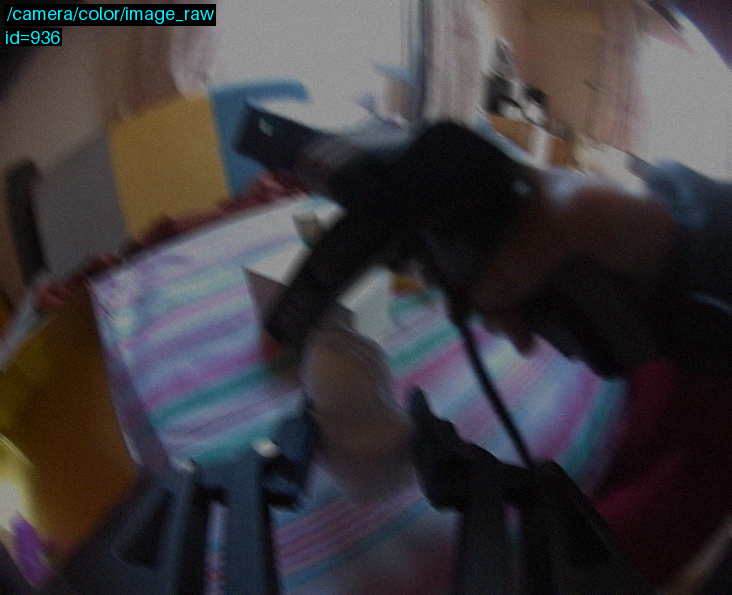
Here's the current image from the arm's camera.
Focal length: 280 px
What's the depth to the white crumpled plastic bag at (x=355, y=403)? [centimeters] Around 9.1 cm.
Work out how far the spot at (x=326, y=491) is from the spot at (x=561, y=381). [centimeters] Around 17.4 cm.
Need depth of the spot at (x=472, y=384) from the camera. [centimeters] Around 17.1 cm.
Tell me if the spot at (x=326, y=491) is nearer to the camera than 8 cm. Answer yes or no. No.
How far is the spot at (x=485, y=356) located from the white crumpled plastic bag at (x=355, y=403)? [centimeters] Around 13.2 cm.
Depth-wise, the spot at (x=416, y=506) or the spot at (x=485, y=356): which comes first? The spot at (x=416, y=506).
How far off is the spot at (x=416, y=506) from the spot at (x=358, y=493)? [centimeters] Around 4.3 cm.
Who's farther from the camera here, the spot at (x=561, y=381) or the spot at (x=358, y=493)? The spot at (x=561, y=381).
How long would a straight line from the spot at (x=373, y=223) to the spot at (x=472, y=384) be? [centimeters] Around 13.2 cm.
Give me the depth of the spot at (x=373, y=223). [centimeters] Around 8.4 cm.
